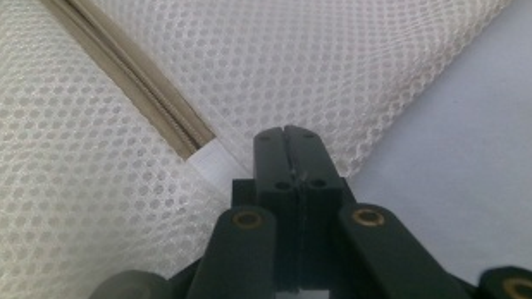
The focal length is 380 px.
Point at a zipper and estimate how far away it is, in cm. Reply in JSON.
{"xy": [126, 64], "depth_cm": 11.7}
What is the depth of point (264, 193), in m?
0.073
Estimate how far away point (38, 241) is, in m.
0.086
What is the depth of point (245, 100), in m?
0.106
